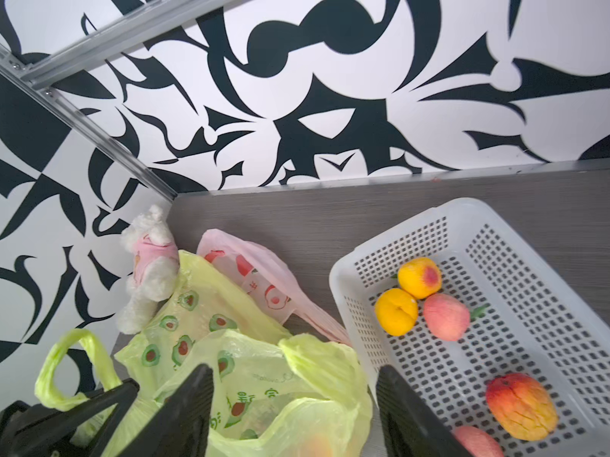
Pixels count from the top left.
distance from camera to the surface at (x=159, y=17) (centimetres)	40.0
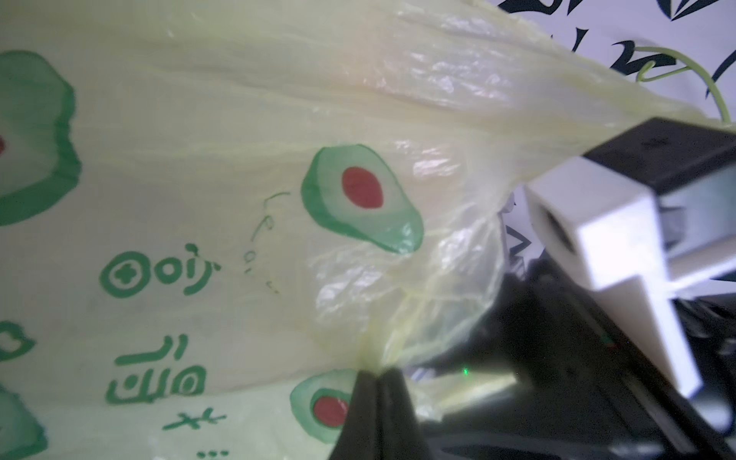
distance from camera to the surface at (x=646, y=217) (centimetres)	6.6
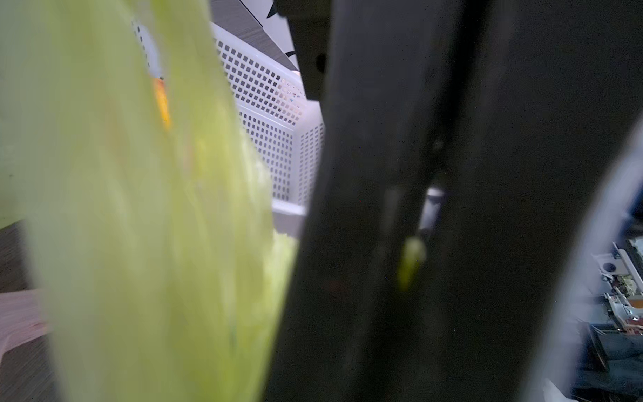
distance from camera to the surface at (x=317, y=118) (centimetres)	49.2
